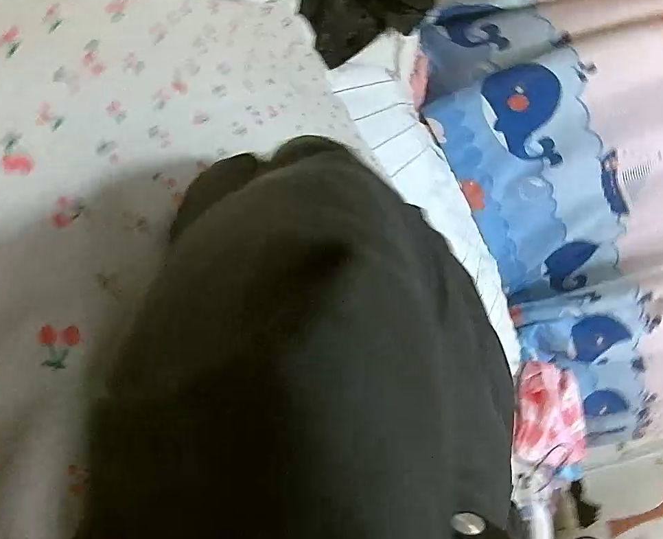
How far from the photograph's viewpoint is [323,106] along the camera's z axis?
50.6 centimetres

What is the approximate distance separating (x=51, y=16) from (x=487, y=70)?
3.545ft

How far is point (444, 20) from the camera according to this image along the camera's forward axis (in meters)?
0.988

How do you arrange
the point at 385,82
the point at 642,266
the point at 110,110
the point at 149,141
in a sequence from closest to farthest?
the point at 110,110, the point at 149,141, the point at 385,82, the point at 642,266

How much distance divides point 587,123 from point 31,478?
1266mm

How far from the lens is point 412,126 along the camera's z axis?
2.794 feet

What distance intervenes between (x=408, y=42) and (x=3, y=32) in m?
0.888

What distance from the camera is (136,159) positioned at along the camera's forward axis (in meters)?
0.169

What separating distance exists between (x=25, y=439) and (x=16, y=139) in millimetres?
97

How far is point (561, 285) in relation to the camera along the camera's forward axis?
1.279 metres

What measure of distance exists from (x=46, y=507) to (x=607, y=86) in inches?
51.08

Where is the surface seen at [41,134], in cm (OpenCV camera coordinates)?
(-10.0, -5.3, 12.0)

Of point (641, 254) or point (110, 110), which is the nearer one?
point (110, 110)

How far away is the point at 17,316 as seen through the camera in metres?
0.097

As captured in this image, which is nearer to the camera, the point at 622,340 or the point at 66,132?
the point at 66,132

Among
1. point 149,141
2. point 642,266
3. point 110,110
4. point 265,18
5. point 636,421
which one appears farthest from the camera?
point 636,421

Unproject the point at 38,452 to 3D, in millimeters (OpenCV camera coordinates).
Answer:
(-79, 47, 86)

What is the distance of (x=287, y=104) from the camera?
392mm

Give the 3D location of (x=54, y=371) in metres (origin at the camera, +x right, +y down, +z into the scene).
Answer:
(-0.080, 0.027, 0.101)

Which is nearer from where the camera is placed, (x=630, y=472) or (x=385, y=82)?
(x=385, y=82)

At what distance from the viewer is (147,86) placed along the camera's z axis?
19.4 cm

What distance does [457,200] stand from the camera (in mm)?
1002

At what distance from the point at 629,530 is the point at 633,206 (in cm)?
130.5
